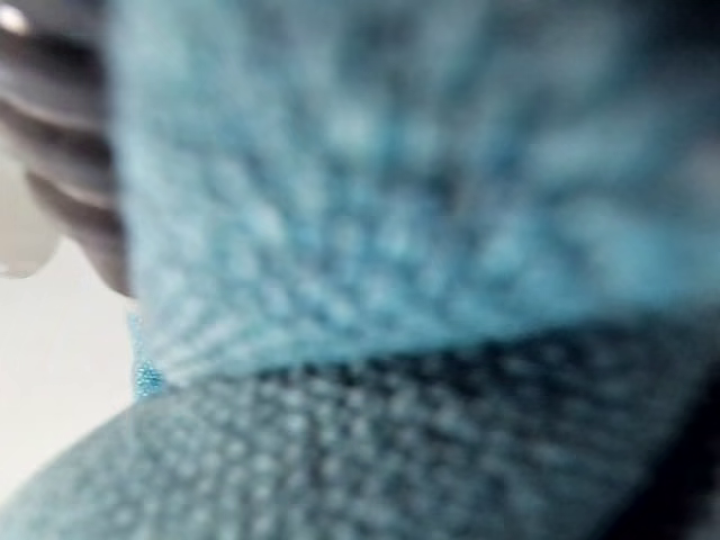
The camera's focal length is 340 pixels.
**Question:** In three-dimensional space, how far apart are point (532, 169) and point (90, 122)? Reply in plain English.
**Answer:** Point (532, 169) and point (90, 122) are 0.065 m apart.

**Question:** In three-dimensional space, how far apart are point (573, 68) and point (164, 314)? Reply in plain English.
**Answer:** Point (573, 68) and point (164, 314) are 0.074 m apart.

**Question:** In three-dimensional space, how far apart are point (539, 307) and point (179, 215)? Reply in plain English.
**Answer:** Point (539, 307) and point (179, 215) are 0.057 m apart.

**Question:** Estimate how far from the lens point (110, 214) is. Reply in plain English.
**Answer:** From where the picture was taken, point (110, 214) is about 0.061 m away.

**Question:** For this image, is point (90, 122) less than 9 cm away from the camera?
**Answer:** Yes

